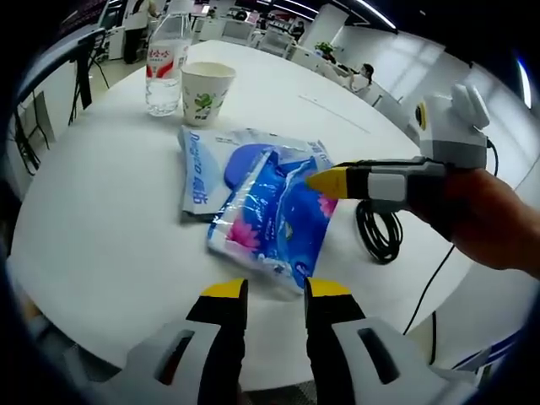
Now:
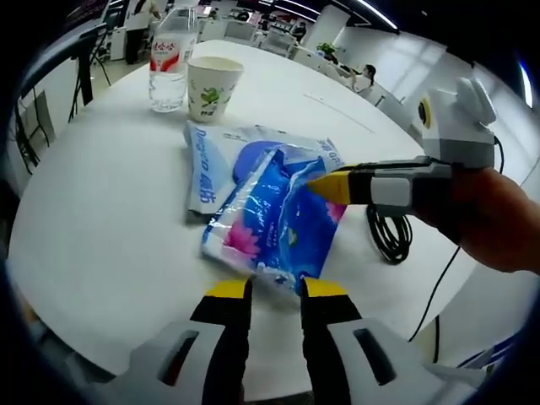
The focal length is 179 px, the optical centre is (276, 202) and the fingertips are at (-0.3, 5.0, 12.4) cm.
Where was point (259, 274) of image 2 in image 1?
[259, 265]
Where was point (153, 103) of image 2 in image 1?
[149, 107]
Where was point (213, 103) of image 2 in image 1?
[206, 108]
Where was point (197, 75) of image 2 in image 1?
[191, 82]
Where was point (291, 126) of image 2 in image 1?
[283, 128]
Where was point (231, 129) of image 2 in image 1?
[224, 133]
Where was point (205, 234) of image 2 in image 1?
[210, 230]
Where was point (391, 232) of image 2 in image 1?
[381, 232]
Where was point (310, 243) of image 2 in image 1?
[304, 236]
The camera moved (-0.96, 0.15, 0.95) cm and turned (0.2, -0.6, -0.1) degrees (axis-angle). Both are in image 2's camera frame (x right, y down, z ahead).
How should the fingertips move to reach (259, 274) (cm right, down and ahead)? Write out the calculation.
Same point in image 1: (259, 265)
Lens distortion: too large to triangulate
Depth by eye ~ 12.6 cm
Right of the camera ~ -1.2 cm
Down from the camera ~ 5.4 cm
Offset = (right, down, depth) - fingertips = (-1.2, 5.4, 12.6) - (-0.3, 5.0, 12.4) = (-0.9, 0.4, 0.2) cm
Would closing now pinch that exact spot? yes
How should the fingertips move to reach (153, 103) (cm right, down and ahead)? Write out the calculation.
Same point in image 1: (149, 107)
Lens distortion: too large to triangulate
Depth by eye ~ 17.8 cm
Right of the camera ~ -17.2 cm
Down from the camera ~ -13.9 cm
Offset = (right, down, depth) - fingertips = (-17.2, -13.9, 17.8) - (-0.3, 5.0, 12.4) = (-16.9, -18.9, 5.4) cm
Would closing now pinch that exact spot? no
